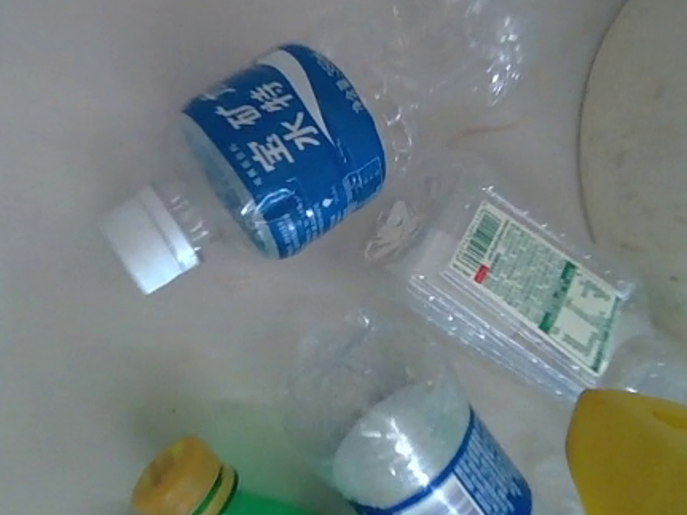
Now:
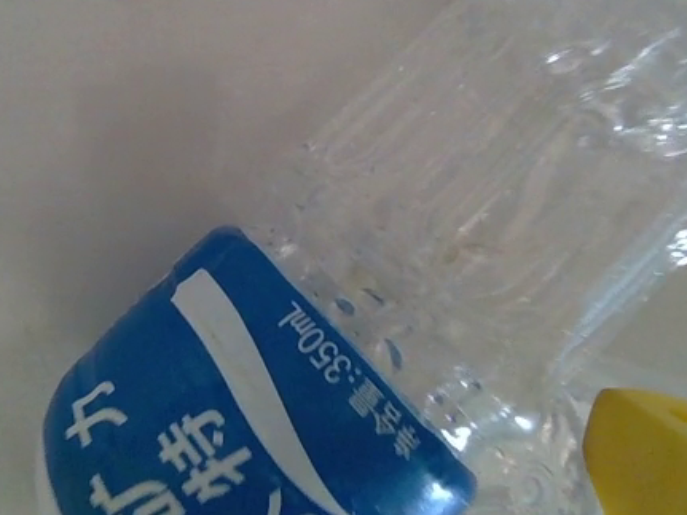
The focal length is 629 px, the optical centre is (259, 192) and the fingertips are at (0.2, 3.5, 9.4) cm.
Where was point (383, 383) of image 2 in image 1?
[350, 82]
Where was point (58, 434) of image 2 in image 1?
[197, 101]
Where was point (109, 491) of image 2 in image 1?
[225, 110]
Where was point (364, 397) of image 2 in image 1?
[343, 84]
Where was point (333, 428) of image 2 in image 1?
[327, 90]
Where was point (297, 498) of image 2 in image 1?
[309, 118]
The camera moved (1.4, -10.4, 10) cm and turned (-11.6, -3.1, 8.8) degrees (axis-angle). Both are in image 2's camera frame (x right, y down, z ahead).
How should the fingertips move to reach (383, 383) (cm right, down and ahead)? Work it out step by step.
Match in image 1: (350, 82)
Lens distortion: small
Corrected for the turn = (350, 82) rotated by (11.6, 3.1, -8.8) degrees = (362, -74)
Shift in y = -74 - 383 = -457 px
Pixels from centre = -74 - 192 = -266 px
Depth = (focal length * move down - pixels from centre * move ahead) / shift = (629 * (-10.4) - (-266) * 10) / (-457) = (-6541.6 - (-2660)) / (-457) = -3881.6 / (-457) = 8.5 cm
Right of the camera = (x - centre x) * depth / focal length = (383 - 259) * 8.5 / 629 = 1.7 cm
Down from the camera = (y - centre y) * depth / focal length = (383 - 192) * 8.5 / 629 = 2.6 cm
Offset = (right, down, depth) - fingertips = (1.7, 2.6, 8.5) - (0.2, 3.5, 9.4) = (1.5, -0.9, -0.9) cm
Between the fingers? maybe
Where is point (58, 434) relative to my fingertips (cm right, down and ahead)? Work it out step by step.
Match in image 1: (197, 101)
Lens distortion: small
Corrected for the turn = (197, 101) rotated by (11.6, 3.1, -8.8) degrees = (205, -25)
Shift in y = -25 - 434 = -459 px
Pixels from centre = -25 - 192 = -217 px
Depth = (focal length * move down - pixels from centre * move ahead) / shift = (629 * (-10.4) - (-217) * 10) / (-459) = (-6541.6 - (-2170)) / (-459) = -4371.6 / (-459) = 9.5 cm
Right of the camera = (x - centre x) * depth / focal length = (58 - 259) * 9.5 / 629 = -3.0 cm
Down from the camera = (y - centre y) * depth / focal length = (434 - 192) * 9.5 / 629 = 3.7 cm
Offset = (right, down, depth) - fingertips = (-3.0, 3.7, 9.5) - (0.2, 3.5, 9.4) = (-3.2, 0.2, 0.1) cm
Between the fingers? maybe
